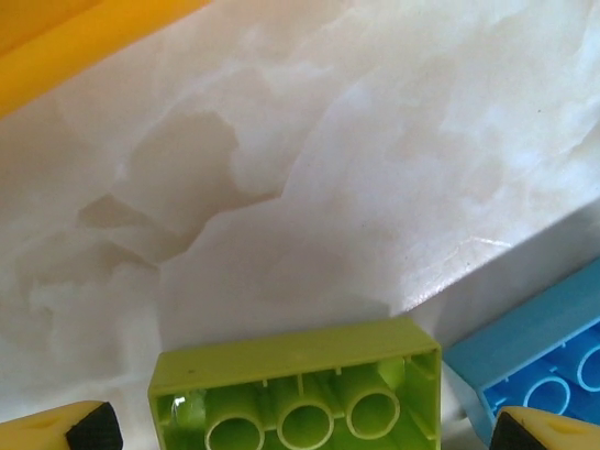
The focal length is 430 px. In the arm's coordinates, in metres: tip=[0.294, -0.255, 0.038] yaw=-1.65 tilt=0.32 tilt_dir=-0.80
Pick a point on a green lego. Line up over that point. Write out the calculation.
Green lego: at (279, 415)
Going straight down, the gripper lands at: (300, 416)
Offset right in the picture ≈ -0.005 m
Offset up in the picture ≈ 0.001 m
Picture right, in the arm's axes = (cos(yaw), sin(yaw)) = (cos(-1.65), sin(-1.65)) = (-0.079, -0.997)
Picture up, in the arm's axes = (-sin(yaw), cos(yaw)) = (0.997, -0.079)
Move = offset right × picture right + offset up × picture up = -0.005 × (-0.079, -0.997) + 0.001 × (0.997, -0.079) = (0.001, 0.005) m
Goal = tip + move = (0.294, -0.255) + (0.001, 0.005) = (0.295, -0.250) m
Length of the move = √(0.001² + 0.005²) = 0.005 m
Lined up already (within 0.02 m)? 0.005 < 0.02, so yes
